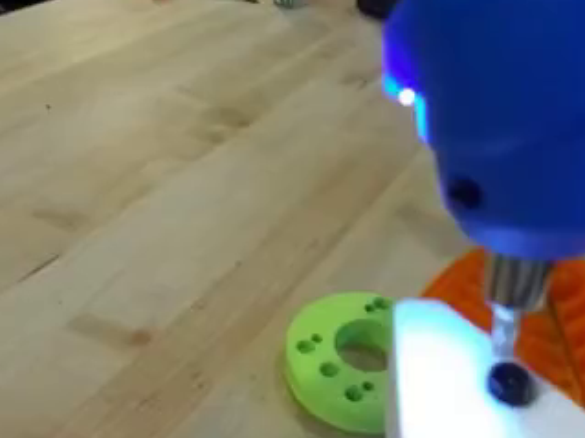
1. What is the direct line distance between the white blocky plastic holder seen at column 551, row 435 and the dark screw seen at column 508, row 382? A rough figure will do.
The actual distance between the white blocky plastic holder seen at column 551, row 435 and the dark screw seen at column 508, row 382 is close to 11 mm.
2. What's the range from the camera to the point at column 518, row 153? A rough figure will do.
The point at column 518, row 153 appears at a camera distance of 95 mm.
3. What's the z-distance of the point at column 565, row 35 from the camera? A rough figure will do.
The point at column 565, row 35 has a depth from the camera of 85 mm.
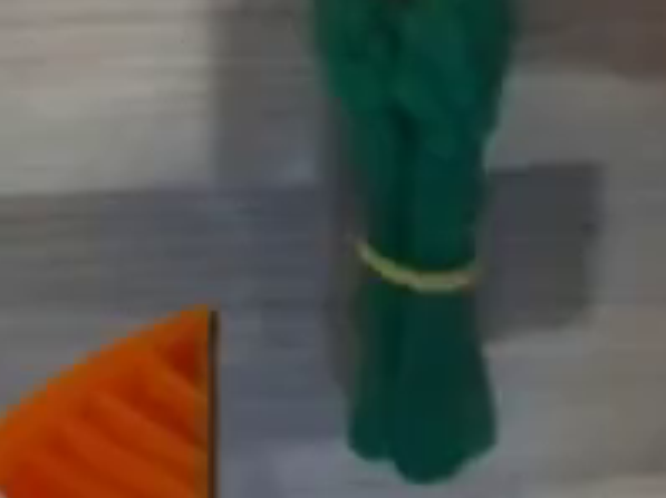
4. What is the direct line distance between the vegetable seen at column 413, row 228 and the point at column 610, row 432? A rough figure will do.
The actual distance between the vegetable seen at column 413, row 228 and the point at column 610, row 432 is close to 75 mm.
5. What's the range from the camera to the vegetable seen at column 413, row 228? A rough figure will do.
The vegetable seen at column 413, row 228 appears at a camera distance of 219 mm.
6. What's the z-distance of the point at column 557, row 225 from the camera? A rough figure will do.
The point at column 557, row 225 has a depth from the camera of 246 mm.
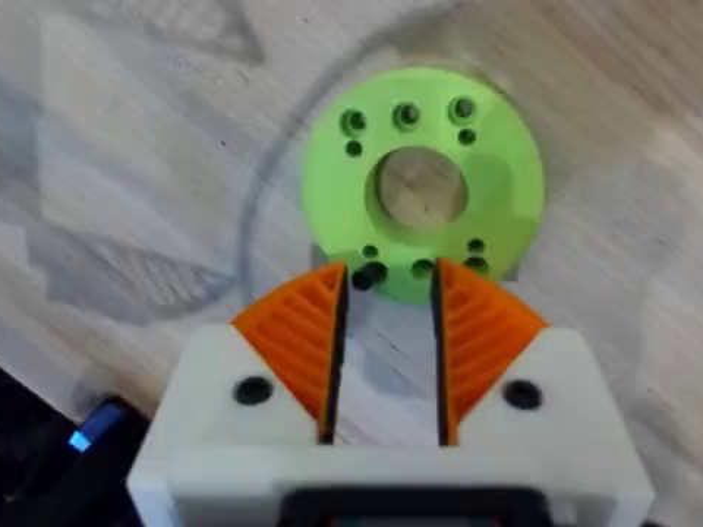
7. What is the direct line distance between the point at column 396, row 381 and the green disc seen at column 421, row 185? A rough figure will do.
The actual distance between the point at column 396, row 381 and the green disc seen at column 421, row 185 is close to 96 mm.
8. What's the range from the camera to the green disc seen at column 421, row 185? A rough figure will do.
The green disc seen at column 421, row 185 appears at a camera distance of 210 mm.
9. What's the z-distance of the point at column 668, row 242 from the camera? A rough figure will do.
The point at column 668, row 242 has a depth from the camera of 198 mm.
